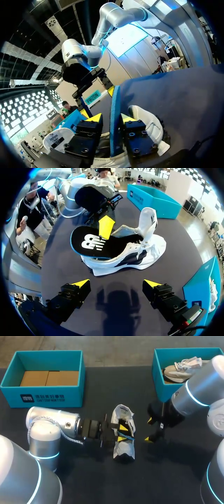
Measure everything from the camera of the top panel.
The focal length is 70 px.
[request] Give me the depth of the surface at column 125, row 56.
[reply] 2.195 metres
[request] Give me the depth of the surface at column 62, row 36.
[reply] 3.473 metres
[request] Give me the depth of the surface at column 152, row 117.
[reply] 0.095 metres
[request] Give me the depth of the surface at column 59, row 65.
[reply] 5.039 metres
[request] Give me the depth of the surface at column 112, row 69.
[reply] 2.192 metres
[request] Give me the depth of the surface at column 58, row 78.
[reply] 5.887 metres
